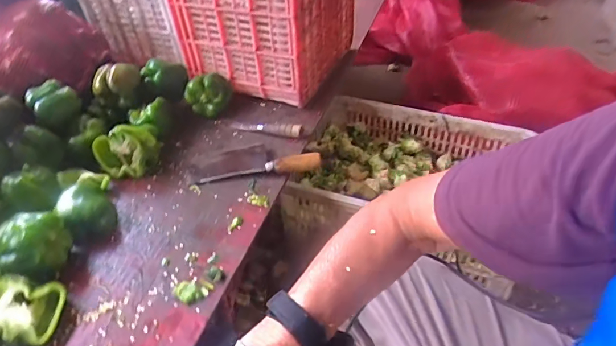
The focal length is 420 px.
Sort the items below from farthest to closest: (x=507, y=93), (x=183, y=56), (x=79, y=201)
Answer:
(x=507, y=93) → (x=183, y=56) → (x=79, y=201)

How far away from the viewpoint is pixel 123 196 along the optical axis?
2.473ft

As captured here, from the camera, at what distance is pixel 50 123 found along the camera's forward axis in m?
0.779

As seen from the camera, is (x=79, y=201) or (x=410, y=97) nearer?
(x=79, y=201)

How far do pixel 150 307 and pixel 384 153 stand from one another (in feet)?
2.036

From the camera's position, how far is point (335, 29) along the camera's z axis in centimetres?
102.4

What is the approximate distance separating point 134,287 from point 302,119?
1.485ft

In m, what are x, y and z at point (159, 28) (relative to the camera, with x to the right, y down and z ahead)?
(-0.343, -0.332, 0.958)

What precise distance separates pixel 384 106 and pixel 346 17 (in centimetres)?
26.6

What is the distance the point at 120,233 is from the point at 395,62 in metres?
1.187

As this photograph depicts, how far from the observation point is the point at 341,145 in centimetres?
102.8

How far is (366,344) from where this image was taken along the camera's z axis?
60.4 cm

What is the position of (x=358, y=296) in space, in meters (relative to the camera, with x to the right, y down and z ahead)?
(0.048, 0.117, 0.396)

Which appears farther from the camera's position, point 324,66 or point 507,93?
point 507,93

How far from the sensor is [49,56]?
2.829 feet

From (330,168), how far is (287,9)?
0.375 metres

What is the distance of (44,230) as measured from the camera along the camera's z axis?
61.2 centimetres

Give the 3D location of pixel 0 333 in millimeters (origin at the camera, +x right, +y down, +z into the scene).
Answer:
(-387, 201, 523)

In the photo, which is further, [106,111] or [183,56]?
[183,56]

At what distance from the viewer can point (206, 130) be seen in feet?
2.862

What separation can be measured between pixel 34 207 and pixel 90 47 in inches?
14.95

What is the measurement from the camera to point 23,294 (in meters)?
0.559

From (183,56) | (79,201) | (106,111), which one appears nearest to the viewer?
(79,201)
